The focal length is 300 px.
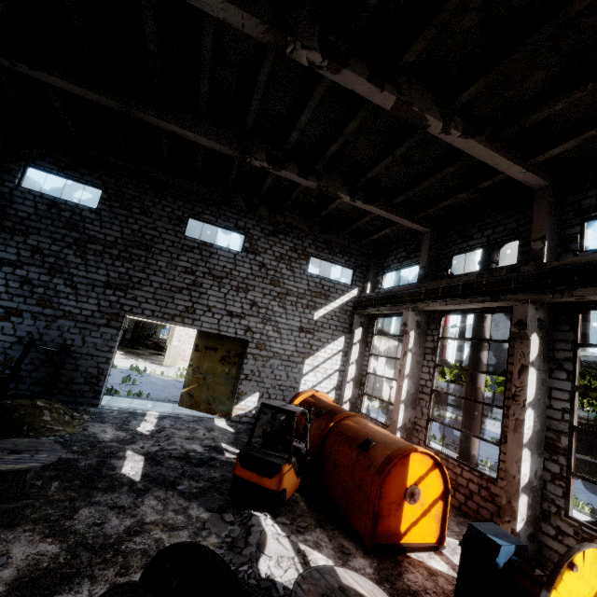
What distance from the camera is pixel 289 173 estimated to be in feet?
35.9

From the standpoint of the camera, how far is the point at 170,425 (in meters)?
11.7

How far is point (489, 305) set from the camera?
9453mm

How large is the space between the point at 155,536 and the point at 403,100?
10613mm

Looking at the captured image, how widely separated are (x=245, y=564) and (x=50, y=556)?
10.3 feet

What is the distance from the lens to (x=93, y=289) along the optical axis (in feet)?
41.1

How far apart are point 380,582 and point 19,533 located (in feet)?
21.3

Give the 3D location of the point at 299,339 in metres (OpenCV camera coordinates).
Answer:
(0.07, 2.11, 15.52)

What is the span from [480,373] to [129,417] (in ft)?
43.3

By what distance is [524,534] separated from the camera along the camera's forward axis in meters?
7.26

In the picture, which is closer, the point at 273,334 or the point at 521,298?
the point at 521,298

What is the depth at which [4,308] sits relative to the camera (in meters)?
11.5

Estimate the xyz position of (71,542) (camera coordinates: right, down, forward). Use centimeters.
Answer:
(-390, 419, 512)

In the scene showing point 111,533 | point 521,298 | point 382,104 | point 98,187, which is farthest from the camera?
point 98,187

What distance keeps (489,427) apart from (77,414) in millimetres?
38858

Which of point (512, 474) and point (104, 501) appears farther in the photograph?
point (512, 474)

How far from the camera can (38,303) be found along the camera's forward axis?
11.8m

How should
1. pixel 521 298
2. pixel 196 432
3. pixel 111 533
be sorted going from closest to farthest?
1. pixel 111 533
2. pixel 521 298
3. pixel 196 432

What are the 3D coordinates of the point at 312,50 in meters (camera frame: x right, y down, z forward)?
(0.31, -5.24, 6.32)

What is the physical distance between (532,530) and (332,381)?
954 centimetres

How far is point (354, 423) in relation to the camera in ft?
30.1

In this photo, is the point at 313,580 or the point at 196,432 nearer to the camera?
the point at 313,580

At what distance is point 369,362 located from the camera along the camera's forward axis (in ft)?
52.0
